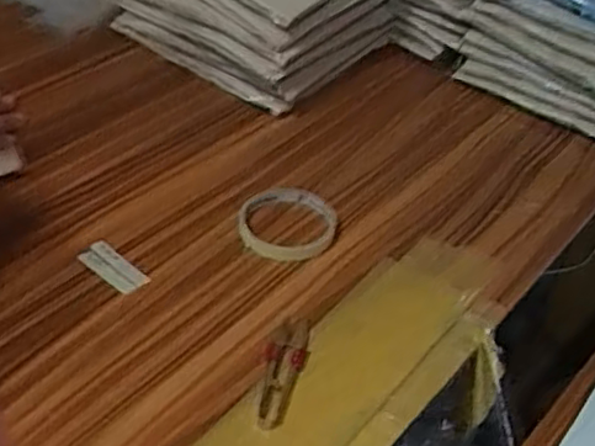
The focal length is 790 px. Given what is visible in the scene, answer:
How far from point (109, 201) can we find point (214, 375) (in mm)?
224

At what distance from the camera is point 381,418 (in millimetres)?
544

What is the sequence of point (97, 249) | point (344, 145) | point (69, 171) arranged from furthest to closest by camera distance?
1. point (344, 145)
2. point (69, 171)
3. point (97, 249)

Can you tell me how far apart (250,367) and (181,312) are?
3.15 inches

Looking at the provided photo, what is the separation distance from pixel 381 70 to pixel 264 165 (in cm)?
24.9

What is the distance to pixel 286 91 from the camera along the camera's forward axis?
825mm

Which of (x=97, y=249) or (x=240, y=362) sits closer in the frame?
(x=240, y=362)

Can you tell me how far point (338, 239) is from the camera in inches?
27.32

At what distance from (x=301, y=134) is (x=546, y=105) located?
272 millimetres

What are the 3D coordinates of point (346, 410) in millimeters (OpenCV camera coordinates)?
(34, 131, 549)

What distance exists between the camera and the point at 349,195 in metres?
0.752

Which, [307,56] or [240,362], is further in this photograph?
[307,56]

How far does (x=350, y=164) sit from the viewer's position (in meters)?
0.778

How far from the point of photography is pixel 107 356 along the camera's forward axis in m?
0.581

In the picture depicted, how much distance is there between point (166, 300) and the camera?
2.053ft

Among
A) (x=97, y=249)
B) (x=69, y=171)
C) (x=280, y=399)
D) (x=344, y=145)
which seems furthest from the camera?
(x=344, y=145)

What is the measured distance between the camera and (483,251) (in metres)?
0.706

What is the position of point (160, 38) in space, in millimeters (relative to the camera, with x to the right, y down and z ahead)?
(-157, -211, 899)

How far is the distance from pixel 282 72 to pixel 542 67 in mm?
282

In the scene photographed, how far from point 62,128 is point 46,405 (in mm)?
329

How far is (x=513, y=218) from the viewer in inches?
29.49

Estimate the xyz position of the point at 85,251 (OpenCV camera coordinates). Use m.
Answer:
(-0.176, 0.024, 0.653)
